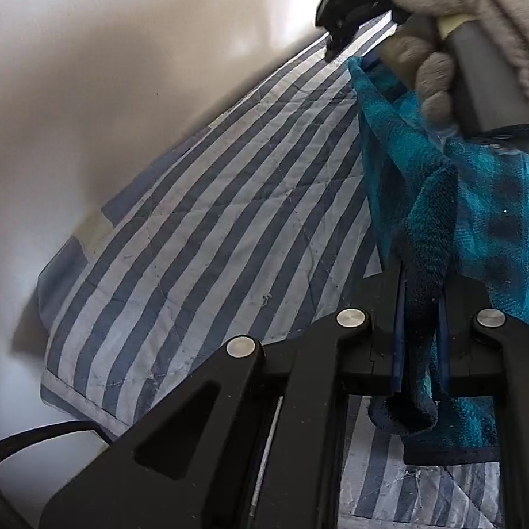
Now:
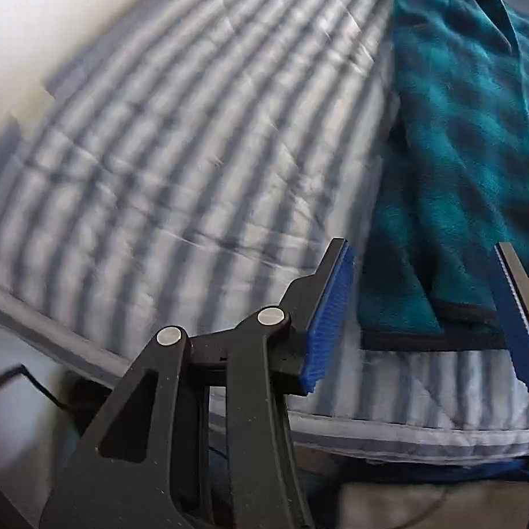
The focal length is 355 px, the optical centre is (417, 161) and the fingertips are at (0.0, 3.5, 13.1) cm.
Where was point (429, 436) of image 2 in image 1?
out of view
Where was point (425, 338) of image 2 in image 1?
[470, 452]
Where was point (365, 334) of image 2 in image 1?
[408, 451]
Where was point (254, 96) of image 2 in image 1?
[299, 231]
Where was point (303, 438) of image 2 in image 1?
out of view
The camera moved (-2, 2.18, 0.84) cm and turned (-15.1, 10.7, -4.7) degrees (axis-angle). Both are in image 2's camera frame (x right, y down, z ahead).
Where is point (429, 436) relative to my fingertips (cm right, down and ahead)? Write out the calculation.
Match in image 1: out of view, so can't triangulate
Estimated depth ~ 15.4 cm
Right of the camera ~ 0.7 cm
Down from the camera ~ 15.3 cm
From the fingertips = (right, down, depth) - fingertips = (0.7, 15.3, 15.4) - (0.0, 3.5, 13.1) = (0.7, 11.8, 2.3) cm
Would the fingertips close on that exact spot? no
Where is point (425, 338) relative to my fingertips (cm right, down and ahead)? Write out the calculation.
Match in image 1: (470, 452)
Lens distortion: too large to triangulate
Estimated depth ~ 15.6 cm
Right of the camera ~ 0.4 cm
Down from the camera ~ 8.5 cm
From the fingertips = (right, down, depth) - fingertips = (0.4, 8.5, 15.6) - (0.0, 3.5, 13.1) = (0.4, 5.0, 2.5) cm
Would the fingertips close on that exact spot? no
